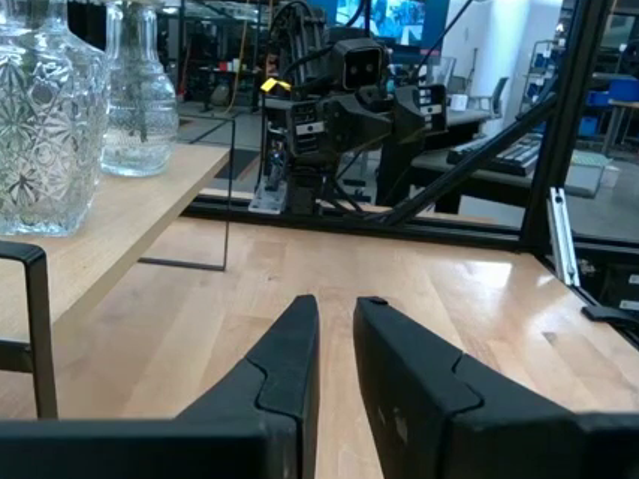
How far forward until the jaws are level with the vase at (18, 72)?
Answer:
approx. 12.5 centimeters
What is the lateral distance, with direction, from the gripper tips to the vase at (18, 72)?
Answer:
12.9 centimeters to the left
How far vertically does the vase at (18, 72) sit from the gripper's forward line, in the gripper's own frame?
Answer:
4.6 centimeters up
